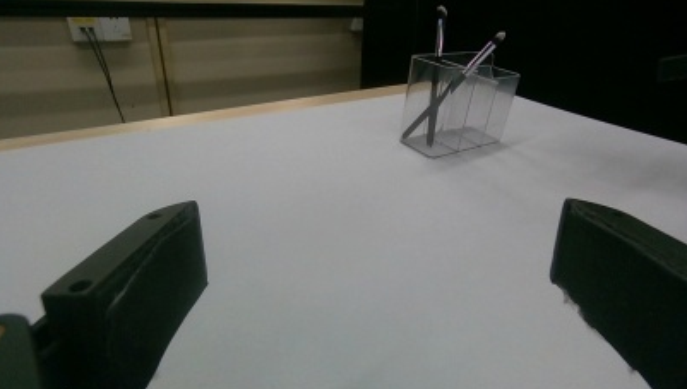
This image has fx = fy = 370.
Q: Find the distance between the wall socket located at (x=98, y=28) and point (x=605, y=125).
A: around 141.7 cm
Q: I need to know which of point (x=415, y=276) and the wall socket located at (x=98, y=28) is farther from the camera.
A: the wall socket located at (x=98, y=28)
Q: How far off is point (x=71, y=88) from whoever took this picture?
A: around 121.4 cm
Q: Point (x=173, y=100) further away than point (x=605, y=125)? True or false?
A: true
Q: Looking at this photo, what's the depth of point (x=173, y=137)?
A: around 41.0 cm
